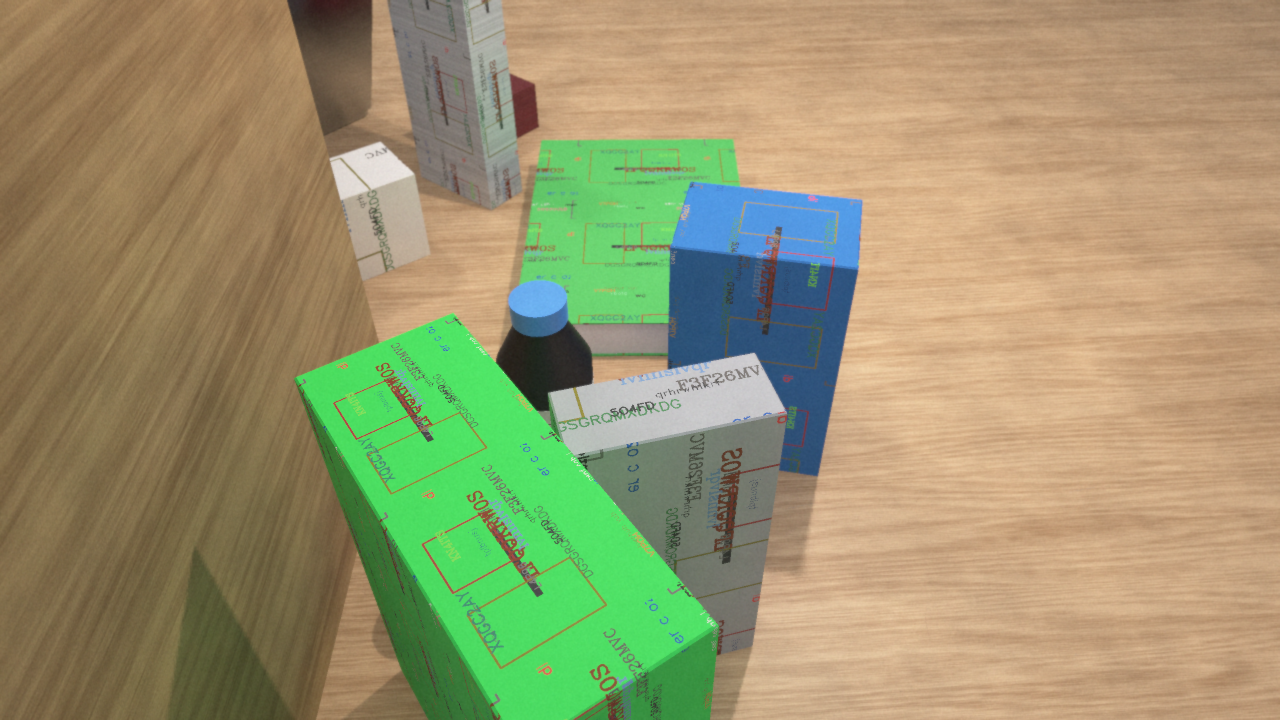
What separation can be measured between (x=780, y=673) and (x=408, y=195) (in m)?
0.43

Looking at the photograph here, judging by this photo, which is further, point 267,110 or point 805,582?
point 805,582

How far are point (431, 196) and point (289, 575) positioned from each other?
44.4 cm

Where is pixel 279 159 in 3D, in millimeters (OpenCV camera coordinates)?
(-164, -91, 417)

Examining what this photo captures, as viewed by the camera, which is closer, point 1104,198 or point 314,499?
point 314,499

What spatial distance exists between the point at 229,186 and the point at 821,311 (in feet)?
0.93

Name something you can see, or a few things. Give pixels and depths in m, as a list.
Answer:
- box (768, 296): 0.475 m

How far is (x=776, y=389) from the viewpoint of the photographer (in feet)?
1.70

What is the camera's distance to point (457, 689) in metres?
0.29

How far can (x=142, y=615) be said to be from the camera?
0.29 metres

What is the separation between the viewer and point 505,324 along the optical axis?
668 mm

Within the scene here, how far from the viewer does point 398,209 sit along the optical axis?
68.9 cm

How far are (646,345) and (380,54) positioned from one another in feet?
1.85

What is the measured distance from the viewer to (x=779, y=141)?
0.86 metres

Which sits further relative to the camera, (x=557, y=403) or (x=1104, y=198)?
(x=1104, y=198)

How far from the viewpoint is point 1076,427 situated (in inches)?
23.24

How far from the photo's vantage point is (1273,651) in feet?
1.56

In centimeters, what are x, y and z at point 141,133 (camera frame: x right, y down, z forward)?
(-16.3, -7.4, 29.9)
